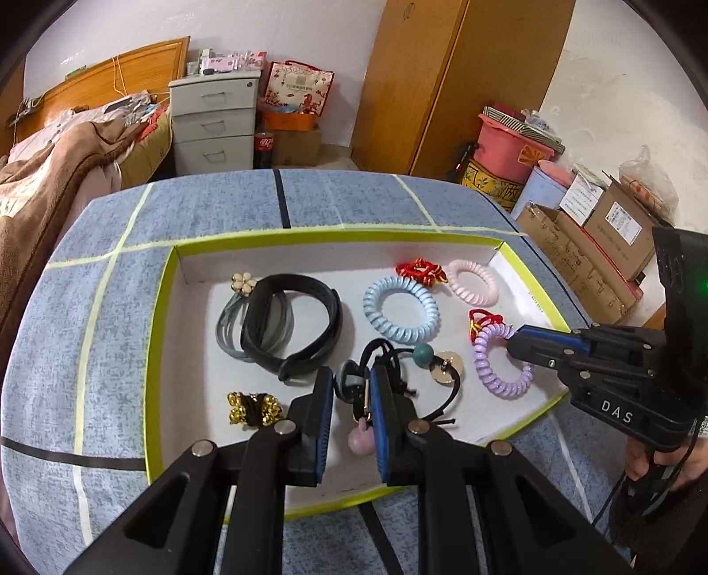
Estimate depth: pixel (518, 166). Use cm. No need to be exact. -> 78 cm
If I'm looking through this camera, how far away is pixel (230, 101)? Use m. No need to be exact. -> 0.80 m
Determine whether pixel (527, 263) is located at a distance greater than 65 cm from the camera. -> No
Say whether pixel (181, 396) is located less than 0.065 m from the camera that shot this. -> No
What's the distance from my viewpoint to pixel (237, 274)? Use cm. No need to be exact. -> 16 cm
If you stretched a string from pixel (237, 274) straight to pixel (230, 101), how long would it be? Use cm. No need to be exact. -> 112 cm
